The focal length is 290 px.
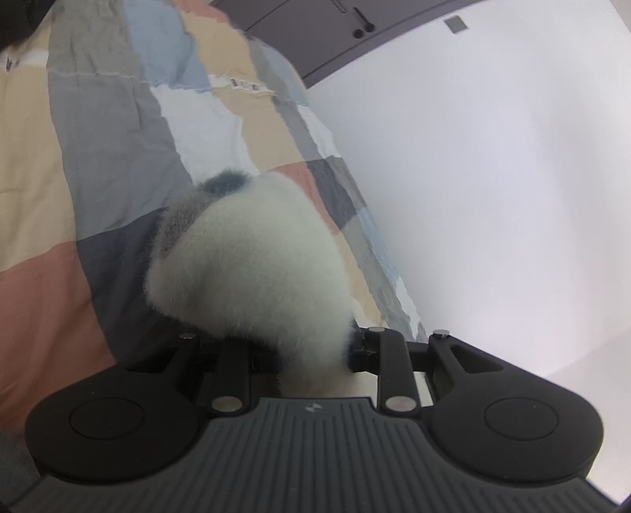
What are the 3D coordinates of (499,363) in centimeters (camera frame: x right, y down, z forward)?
(5.4, 3.5, 7.3)

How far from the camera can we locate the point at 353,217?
790mm

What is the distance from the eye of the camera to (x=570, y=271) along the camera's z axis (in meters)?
1.168

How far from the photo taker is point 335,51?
1273mm

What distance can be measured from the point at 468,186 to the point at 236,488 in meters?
1.461

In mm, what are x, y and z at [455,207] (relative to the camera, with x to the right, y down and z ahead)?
(654, -187, 1314)

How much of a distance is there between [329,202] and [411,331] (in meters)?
0.405

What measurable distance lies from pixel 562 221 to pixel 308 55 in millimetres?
1559

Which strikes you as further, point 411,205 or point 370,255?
point 411,205

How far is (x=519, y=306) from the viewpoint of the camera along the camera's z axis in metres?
1.317

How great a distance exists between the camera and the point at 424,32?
1098 millimetres

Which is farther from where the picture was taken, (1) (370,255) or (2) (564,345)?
(2) (564,345)

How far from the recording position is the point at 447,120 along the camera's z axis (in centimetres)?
120.7

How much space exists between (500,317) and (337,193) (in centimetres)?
122.1

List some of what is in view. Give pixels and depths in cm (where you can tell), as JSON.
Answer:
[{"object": "patchwork bedspread", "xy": [98, 158], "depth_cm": 21.3}, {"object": "white wall", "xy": [493, 177], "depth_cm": 120.7}, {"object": "white fluffy fleece garment", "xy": [252, 257]}]

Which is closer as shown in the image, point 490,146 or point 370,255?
point 370,255

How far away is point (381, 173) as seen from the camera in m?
1.387

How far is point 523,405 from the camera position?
5.0 centimetres
